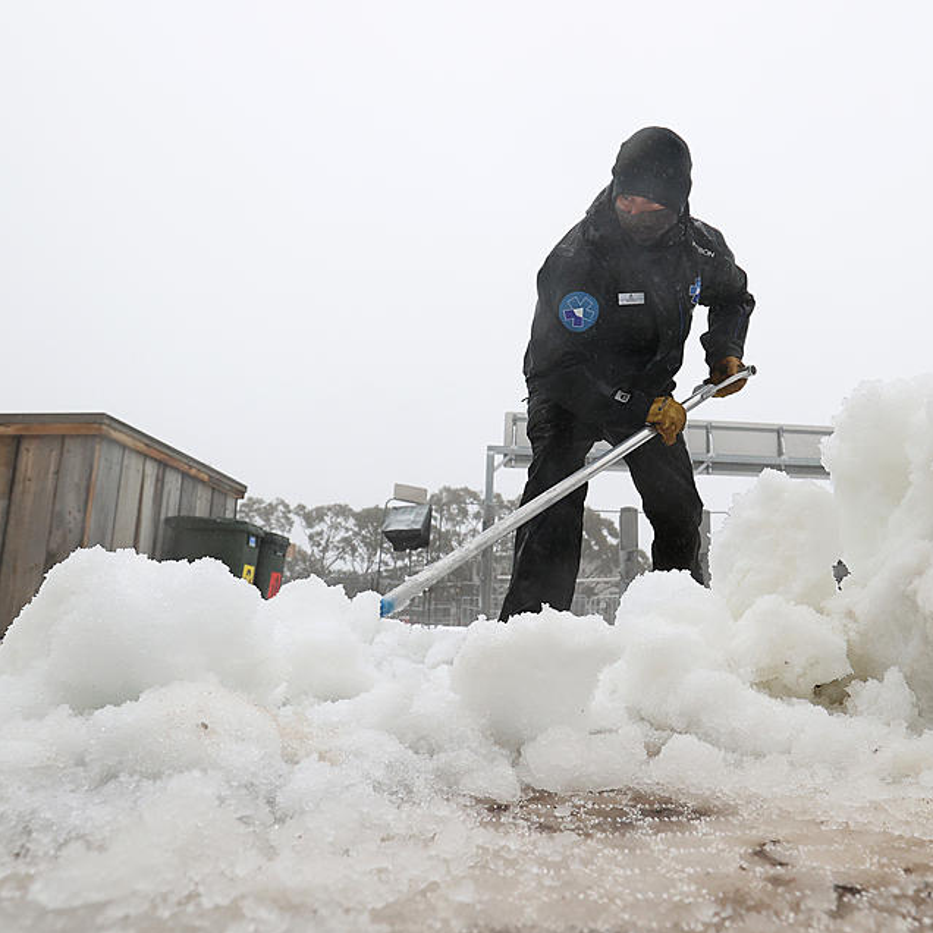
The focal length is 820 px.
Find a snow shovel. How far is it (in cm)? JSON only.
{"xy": [536, 506], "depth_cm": 250.0}
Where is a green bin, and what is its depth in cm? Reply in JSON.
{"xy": [214, 542], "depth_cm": 450.1}
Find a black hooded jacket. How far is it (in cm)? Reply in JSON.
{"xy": [628, 314], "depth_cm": 280.4}
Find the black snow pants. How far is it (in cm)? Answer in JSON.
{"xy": [565, 517], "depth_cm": 279.9}
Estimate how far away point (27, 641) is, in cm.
123.1
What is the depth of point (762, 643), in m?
1.523
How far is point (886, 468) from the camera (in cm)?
165.0
